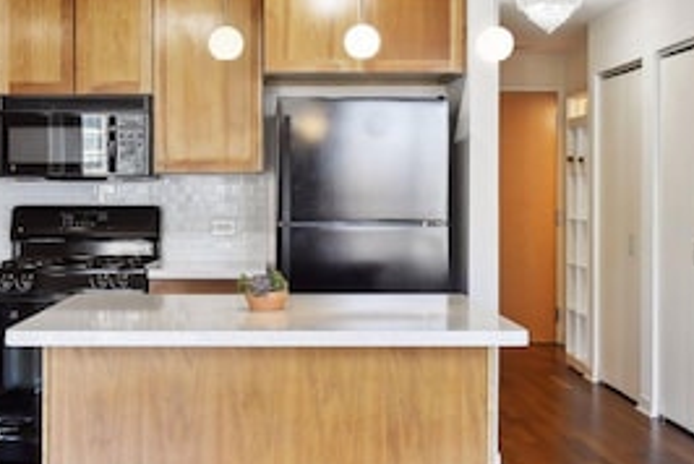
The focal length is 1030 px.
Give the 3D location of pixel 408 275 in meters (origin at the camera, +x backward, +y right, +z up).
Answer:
(-4.48, 0.26, -0.18)

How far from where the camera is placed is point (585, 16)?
6.58 metres

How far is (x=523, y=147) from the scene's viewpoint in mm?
8521

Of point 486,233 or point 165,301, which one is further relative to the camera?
point 486,233

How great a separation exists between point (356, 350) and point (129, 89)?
7.96 ft

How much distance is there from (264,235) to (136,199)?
0.66 m

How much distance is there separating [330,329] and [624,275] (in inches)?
159

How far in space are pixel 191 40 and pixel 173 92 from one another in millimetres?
255

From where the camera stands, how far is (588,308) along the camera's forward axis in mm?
7180

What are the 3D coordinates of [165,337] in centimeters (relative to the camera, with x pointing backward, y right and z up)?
(-248, -44, -26)

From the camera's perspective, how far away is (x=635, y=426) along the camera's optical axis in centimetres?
551

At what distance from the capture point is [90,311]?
2.88 m

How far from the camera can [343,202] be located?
4.45 metres

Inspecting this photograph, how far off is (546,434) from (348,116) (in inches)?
78.2

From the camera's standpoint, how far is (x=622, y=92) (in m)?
6.27

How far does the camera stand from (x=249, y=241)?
5.10 metres

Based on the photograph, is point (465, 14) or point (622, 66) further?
point (622, 66)

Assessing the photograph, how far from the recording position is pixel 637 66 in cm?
596

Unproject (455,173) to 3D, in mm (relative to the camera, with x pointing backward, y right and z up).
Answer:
(-4764, 492, 272)

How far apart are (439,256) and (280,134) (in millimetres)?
870

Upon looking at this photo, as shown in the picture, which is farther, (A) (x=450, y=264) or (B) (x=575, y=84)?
(B) (x=575, y=84)

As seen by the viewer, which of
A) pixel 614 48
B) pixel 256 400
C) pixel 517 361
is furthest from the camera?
pixel 517 361

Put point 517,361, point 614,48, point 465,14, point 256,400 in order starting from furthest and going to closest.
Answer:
point 517,361 > point 614,48 > point 465,14 > point 256,400
